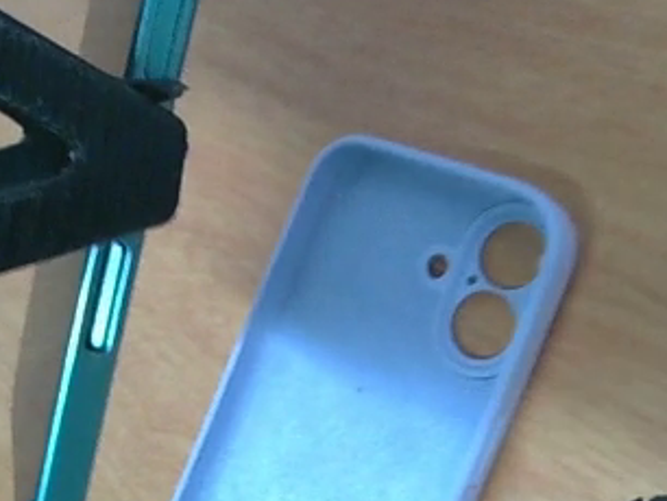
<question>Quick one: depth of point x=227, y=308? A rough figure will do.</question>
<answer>Approximately 251 millimeters</answer>
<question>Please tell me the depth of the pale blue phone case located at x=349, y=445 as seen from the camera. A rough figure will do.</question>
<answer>Approximately 217 millimeters</answer>
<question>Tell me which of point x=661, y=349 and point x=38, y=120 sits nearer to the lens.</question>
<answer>Point x=38, y=120</answer>
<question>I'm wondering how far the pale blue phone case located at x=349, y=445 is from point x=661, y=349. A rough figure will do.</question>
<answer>Approximately 79 millimeters</answer>
